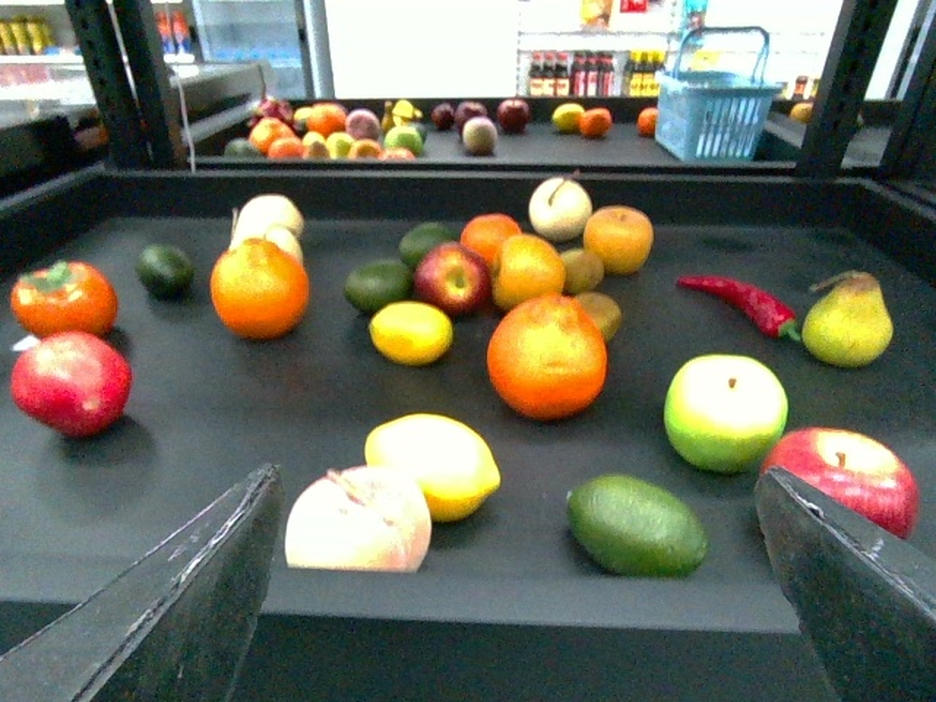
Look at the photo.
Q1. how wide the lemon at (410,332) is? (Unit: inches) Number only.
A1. 3.3

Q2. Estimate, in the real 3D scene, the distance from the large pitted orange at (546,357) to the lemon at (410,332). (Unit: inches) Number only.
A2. 6.0

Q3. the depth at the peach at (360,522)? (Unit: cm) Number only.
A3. 30.6

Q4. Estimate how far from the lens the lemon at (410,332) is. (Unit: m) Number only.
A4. 0.551

